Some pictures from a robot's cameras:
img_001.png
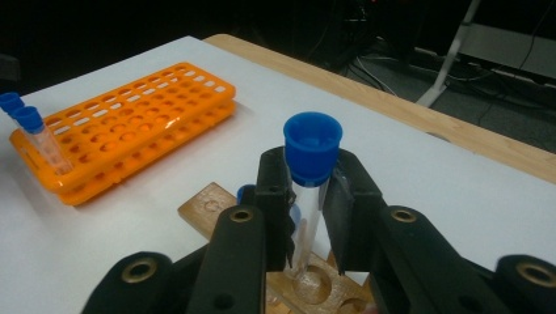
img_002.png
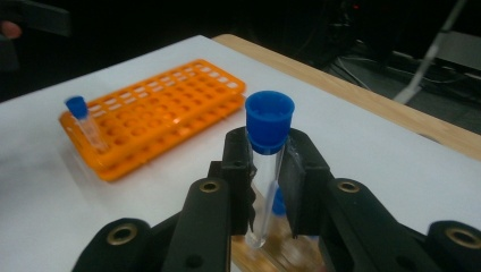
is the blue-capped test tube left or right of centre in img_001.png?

left

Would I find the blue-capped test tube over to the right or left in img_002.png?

left

